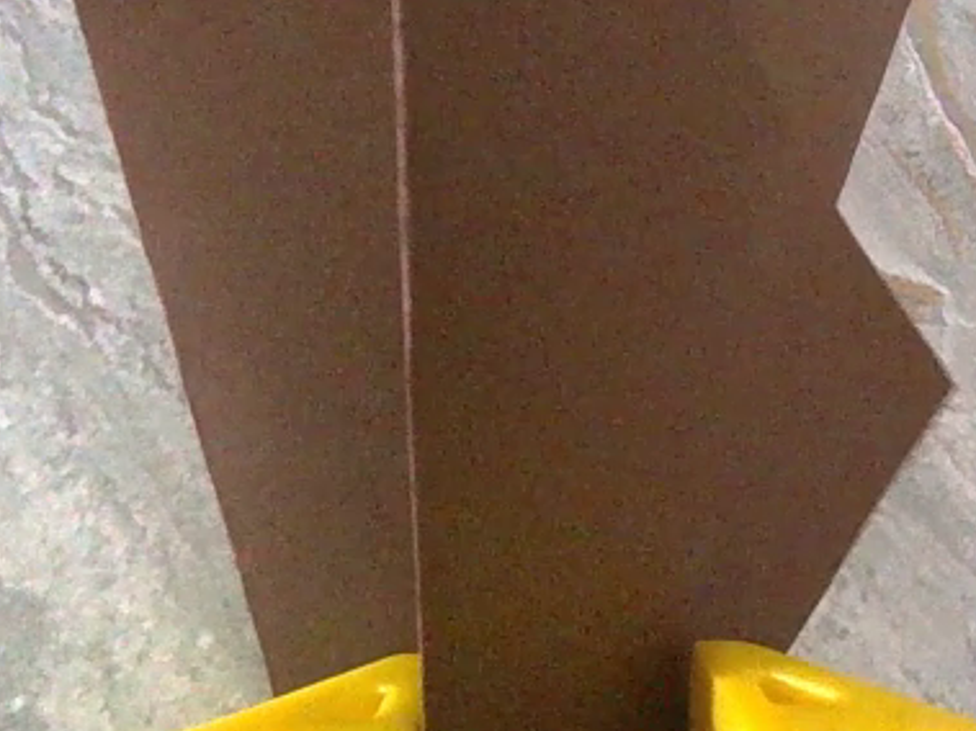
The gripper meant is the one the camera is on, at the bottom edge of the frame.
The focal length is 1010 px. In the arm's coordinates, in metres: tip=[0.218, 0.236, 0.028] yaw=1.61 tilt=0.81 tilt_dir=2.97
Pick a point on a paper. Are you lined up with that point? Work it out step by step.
Paper: at (588, 163)
Where the gripper would land, going straight down: (576, 698)
Gap right in the image ≈ -0.006 m
Gap up in the image ≈ 0.036 m
Image right, in the arm's axes = (cos(yaw), sin(yaw)) = (cos(1.61), sin(1.61)) = (-0.039, 0.999)
Image up, in the arm's axes = (-sin(yaw), cos(yaw)) = (-0.999, -0.039)
Move = gap right × image right + gap up × image up = -0.006 × (-0.039, 0.999) + 0.036 × (-0.999, -0.039) = (-0.036, -0.007) m
Goal = tip + move = (0.218, 0.236) + (-0.036, -0.007) = (0.182, 0.229) m
Length of the move = √((-0.036)² + (-0.007)²) = 0.037 m
Lined up (within 0.02 m)? 0.037 ≥ 0.02, so no
